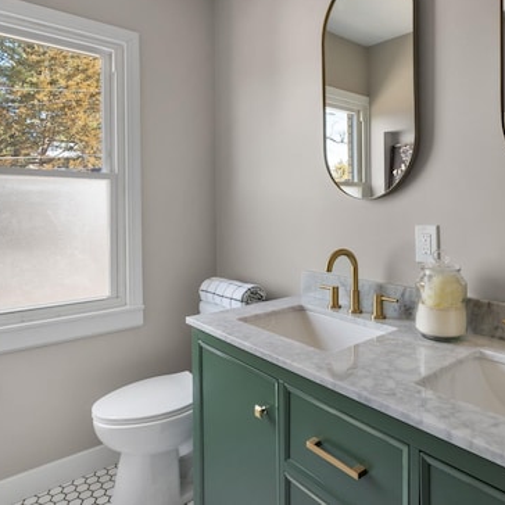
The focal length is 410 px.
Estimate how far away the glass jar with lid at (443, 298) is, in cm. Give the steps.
Opposite edges: (438, 256), (438, 340)
Real size ≈ 23.0 cm
Size in pixels = 340 - 256 = 84 px
Depth = focal length × real size / size in pixels = 410 × 23.0 / 84 = 112.3 cm
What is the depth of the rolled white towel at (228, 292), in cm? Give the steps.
Opposite edges: (199, 287), (265, 300)
Real size ≈ 31.7 cm
Size in pixels = √((265 - 199)² + (300 - 287)²) = 67 px
Depth = focal length × real size / size in pixels = 410 × 31.7 / 67 = 194.0 cm
